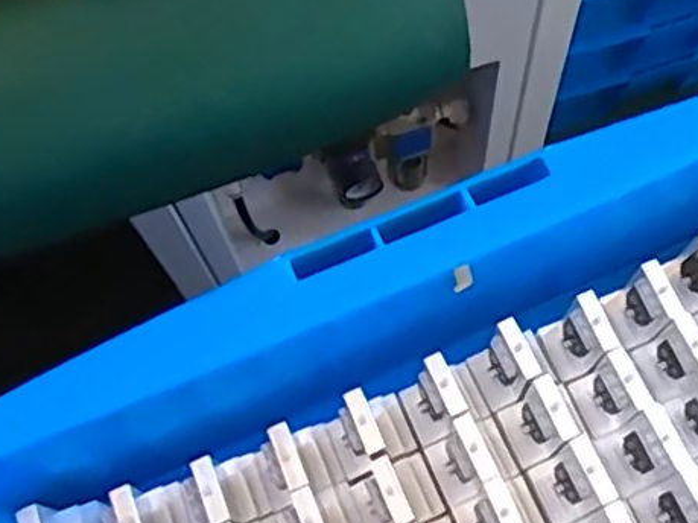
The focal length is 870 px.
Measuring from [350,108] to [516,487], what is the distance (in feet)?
0.555

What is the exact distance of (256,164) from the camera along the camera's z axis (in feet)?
1.209

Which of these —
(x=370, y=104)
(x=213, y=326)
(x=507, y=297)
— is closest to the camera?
(x=213, y=326)

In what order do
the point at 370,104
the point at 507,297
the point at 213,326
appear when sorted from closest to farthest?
the point at 213,326 → the point at 370,104 → the point at 507,297

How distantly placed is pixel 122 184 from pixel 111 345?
2.74 inches

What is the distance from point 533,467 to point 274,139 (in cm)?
17.2

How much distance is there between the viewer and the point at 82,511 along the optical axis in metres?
0.372

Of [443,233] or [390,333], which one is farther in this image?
[390,333]

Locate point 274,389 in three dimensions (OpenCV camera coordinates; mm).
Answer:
(-30, 52, 367)

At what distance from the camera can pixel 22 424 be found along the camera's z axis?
31.6 centimetres

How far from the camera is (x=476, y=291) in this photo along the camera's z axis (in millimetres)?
365

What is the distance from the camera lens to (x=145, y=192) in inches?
14.34

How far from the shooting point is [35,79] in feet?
1.074

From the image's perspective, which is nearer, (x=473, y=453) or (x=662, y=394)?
(x=473, y=453)

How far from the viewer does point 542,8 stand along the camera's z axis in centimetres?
68.5

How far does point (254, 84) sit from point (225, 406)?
130mm

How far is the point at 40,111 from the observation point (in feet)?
1.088

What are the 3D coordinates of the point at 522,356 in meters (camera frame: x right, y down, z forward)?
(0.069, 0.037, 0.348)

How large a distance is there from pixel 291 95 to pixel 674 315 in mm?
180

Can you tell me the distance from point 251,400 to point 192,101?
0.406 ft

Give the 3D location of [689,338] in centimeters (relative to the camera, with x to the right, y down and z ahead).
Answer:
(13.7, 3.0, 34.7)

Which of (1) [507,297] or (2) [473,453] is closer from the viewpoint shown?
(2) [473,453]

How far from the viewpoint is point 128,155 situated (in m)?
0.345
